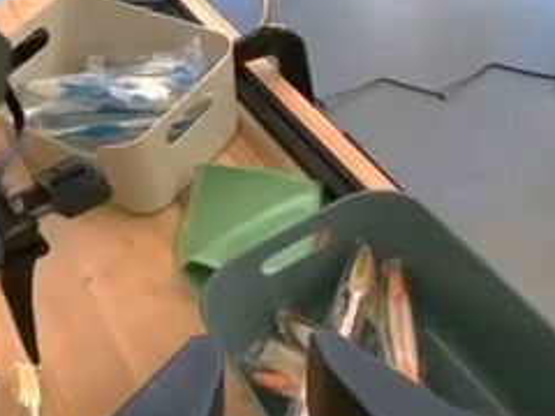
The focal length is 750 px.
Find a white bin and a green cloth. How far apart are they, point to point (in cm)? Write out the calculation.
White bin: pixel (121, 91), depth ~ 56.4 cm
Green cloth: pixel (237, 213), depth ~ 53.9 cm
Offset in the image plane ~ 12.7 cm
Depth offset = 56.4 - 53.9 = 2.5 cm
Total distance = sqrt(offset in the image plane**2 + depth offset**2) = sqrt(12.7**2 + 2.5**2) = 12.9 cm
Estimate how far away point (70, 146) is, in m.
0.605
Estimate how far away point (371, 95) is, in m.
1.861
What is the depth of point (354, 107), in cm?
185.0
